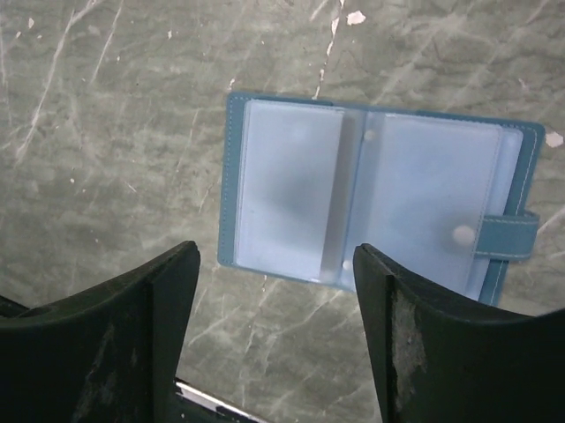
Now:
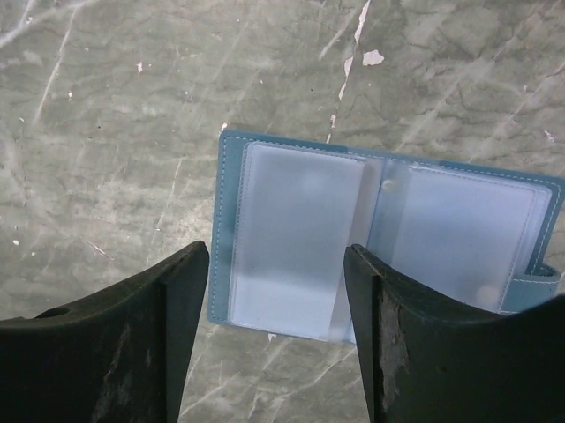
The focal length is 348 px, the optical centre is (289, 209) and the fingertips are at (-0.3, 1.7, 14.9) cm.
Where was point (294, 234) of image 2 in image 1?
[287, 181]
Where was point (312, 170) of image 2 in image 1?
[301, 123]
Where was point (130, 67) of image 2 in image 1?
[162, 34]
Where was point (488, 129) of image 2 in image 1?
[463, 78]
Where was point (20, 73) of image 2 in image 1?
[85, 43]
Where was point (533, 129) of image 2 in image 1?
[507, 78]
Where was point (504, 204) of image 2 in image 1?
[479, 149]
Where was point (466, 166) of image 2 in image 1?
[442, 115]
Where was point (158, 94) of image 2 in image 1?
[182, 56]
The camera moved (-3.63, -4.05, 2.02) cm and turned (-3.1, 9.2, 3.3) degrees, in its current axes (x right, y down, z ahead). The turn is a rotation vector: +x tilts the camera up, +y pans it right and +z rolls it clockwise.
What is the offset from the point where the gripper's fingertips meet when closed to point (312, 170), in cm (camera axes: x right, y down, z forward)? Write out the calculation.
Match in image 1: (301, 123)
Lens distortion: small
With the camera's turn undone = (301, 123) rotated by (3.1, -9.2, -3.3) degrees = (239, 103)
Shift in x = 239 - 312 = -73 px
Pixels from centre = 239 - 289 = -50 px
Depth = (focal length * move right - pixels from centre * move ahead) / shift = (348 * (-3.63) - (-50) * 2.02) / (-73) = (-1263.24 - (-101)) / (-73) = -1162.24 / (-73) = 15.9 cm
Right of the camera = (x - centre x) * depth / focal length = (312 - 289) * 15.9 / 348 = 1.1 cm
Down from the camera = (y - centre y) * depth / focal length = (170 - 209) * 15.9 / 348 = -1.8 cm
Offset = (right, down, depth) - fingertips = (1.1, -1.8, 15.9) - (-0.3, 1.7, 14.9) = (1.4, -3.5, 1.0) cm
Between the fingers? no
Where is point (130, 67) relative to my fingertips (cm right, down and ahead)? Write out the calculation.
Match in image 1: (162, 34)
Lens distortion: small
With the camera's turn undone = (162, 34) rotated by (3.1, -9.2, -3.3) degrees = (77, 5)
Shift in y = 5 - 67 = -62 px
Pixels from centre = 5 - 209 = -204 px
Depth = (focal length * move down - pixels from centre * move ahead) / shift = (348 * (-4.05) - (-204) * 2.02) / (-62) = (-1409.4 - (-412.08)) / (-62) = -997.32 / (-62) = 16.1 cm
Right of the camera = (x - centre x) * depth / focal length = (130 - 289) * 16.1 / 348 = -7.4 cm
Down from the camera = (y - centre y) * depth / focal length = (67 - 209) * 16.1 / 348 = -6.6 cm
Offset = (right, down, depth) - fingertips = (-7.4, -6.6, 16.1) - (-0.3, 1.7, 14.9) = (-7.1, -8.3, 1.2) cm
Between the fingers? no
